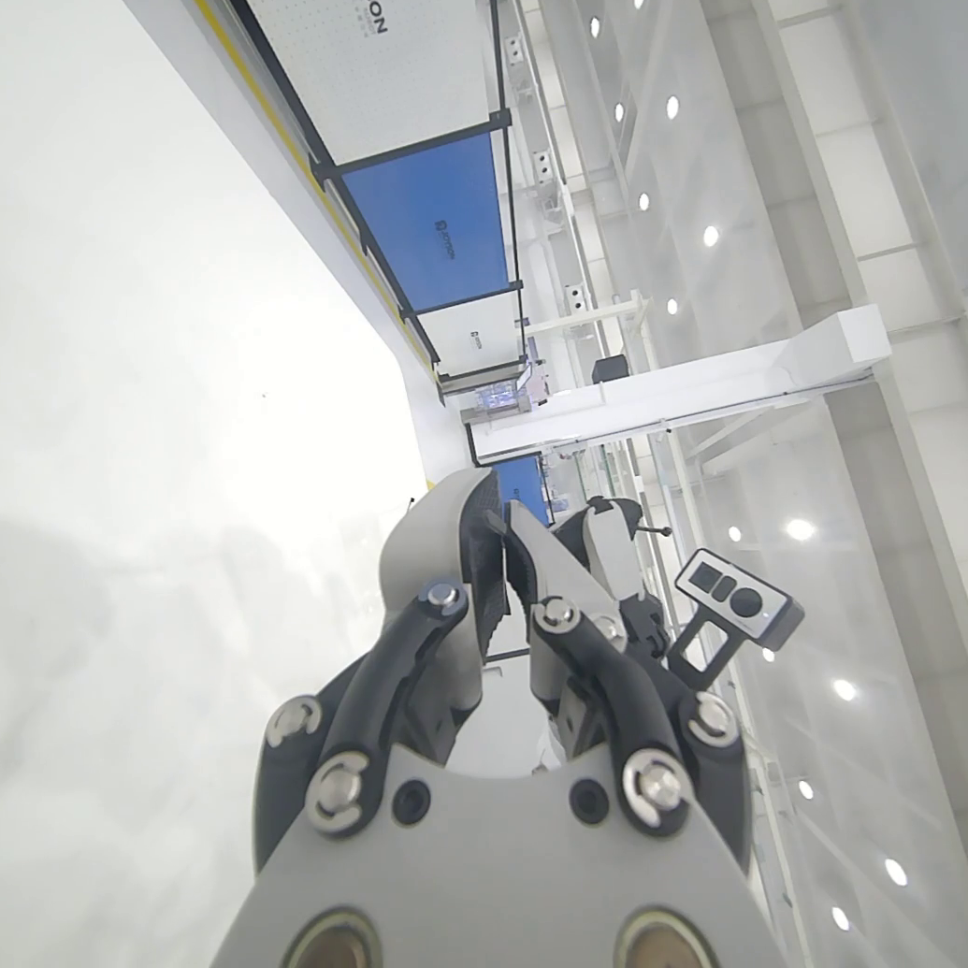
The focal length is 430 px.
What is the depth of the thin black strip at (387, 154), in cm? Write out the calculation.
True span ~ 84.5 cm
Endpoints: (321, 176), (510, 116)
Apparent span = sqrt((510 - 321)**2 + (176 - 116)**2) = 198 px
Distance from the camera = focal length * true span / apparent span = 430 * 84.5 / 198 = 183.5 cm
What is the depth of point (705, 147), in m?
3.382
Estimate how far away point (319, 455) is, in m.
0.389
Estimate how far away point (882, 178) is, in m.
2.383
